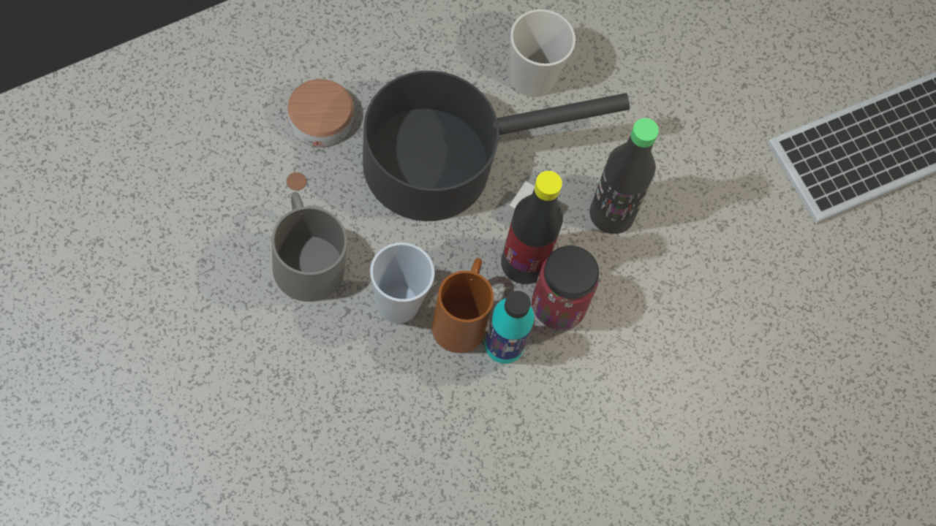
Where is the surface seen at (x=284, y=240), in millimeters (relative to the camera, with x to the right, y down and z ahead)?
(-230, -28, 2141)

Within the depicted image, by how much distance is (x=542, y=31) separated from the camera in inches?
88.49

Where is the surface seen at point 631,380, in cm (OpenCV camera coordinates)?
(20.3, 14.6, 213.2)

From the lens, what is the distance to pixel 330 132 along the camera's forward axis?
219.3cm

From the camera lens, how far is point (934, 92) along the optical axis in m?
2.32

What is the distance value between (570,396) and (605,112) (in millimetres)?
358

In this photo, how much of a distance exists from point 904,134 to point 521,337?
2.069 feet

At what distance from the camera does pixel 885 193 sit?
226.7cm

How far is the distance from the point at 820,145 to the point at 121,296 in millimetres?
930

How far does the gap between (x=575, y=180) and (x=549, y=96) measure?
0.13m

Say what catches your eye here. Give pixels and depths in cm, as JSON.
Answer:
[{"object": "can", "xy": [320, 112], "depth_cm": 220.1}, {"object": "mug", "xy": [465, 305], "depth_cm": 214.5}]

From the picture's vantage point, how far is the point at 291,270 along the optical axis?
2055mm

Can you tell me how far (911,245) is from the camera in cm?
224.5

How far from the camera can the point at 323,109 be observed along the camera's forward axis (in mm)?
2203

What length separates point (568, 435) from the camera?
2095 mm
